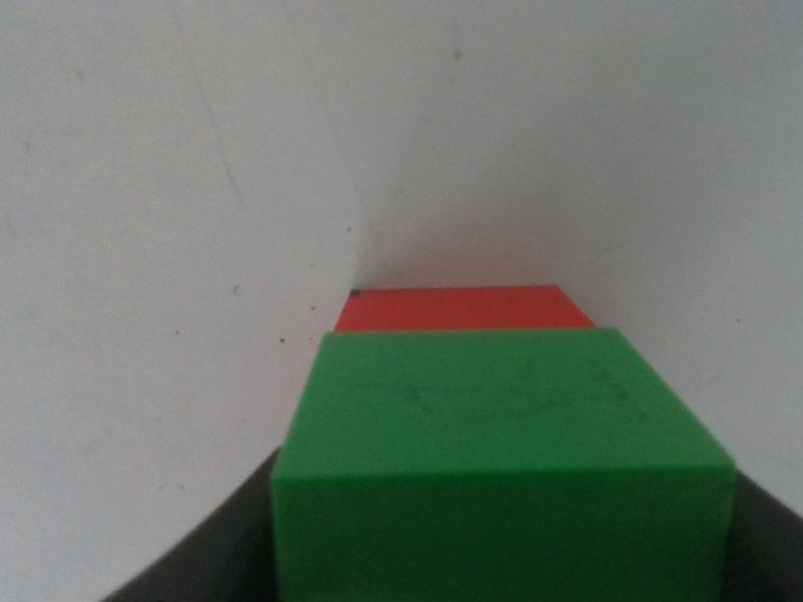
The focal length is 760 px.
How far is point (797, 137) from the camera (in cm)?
18.0
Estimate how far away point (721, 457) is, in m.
0.10
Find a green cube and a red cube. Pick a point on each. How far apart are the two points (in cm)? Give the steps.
Green cube: pixel (502, 450), depth ≈ 9.1 cm
Red cube: pixel (464, 310), depth ≈ 16.8 cm
Offset across the image ≈ 1.6 cm
Depth offset = 16.8 - 9.1 = 7.7 cm
Total distance = sqrt(offset across the image^2 + depth offset^2) = sqrt(1.6^2 + 7.7^2) = 7.9 cm
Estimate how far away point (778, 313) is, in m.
0.19
